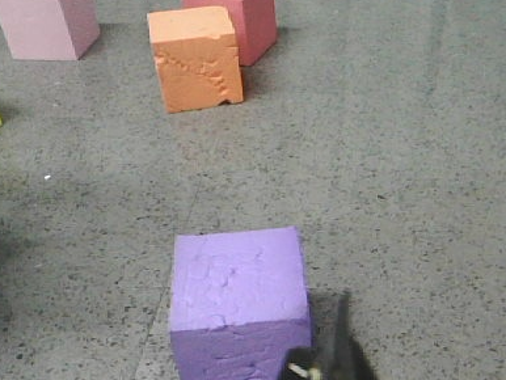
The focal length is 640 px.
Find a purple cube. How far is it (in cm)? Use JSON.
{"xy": [240, 302], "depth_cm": 27.4}
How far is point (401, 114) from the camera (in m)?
0.50
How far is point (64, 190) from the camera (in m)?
0.44
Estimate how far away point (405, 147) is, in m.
0.47
